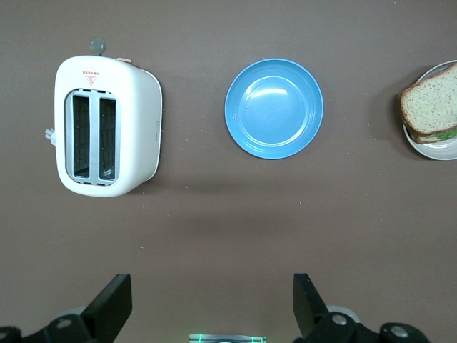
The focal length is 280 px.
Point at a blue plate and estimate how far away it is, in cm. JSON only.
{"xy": [273, 101], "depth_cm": 56.7}
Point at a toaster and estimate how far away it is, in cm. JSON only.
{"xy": [105, 133], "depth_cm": 44.9}
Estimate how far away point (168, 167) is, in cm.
60.3
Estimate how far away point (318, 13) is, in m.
0.54
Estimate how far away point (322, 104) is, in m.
0.55
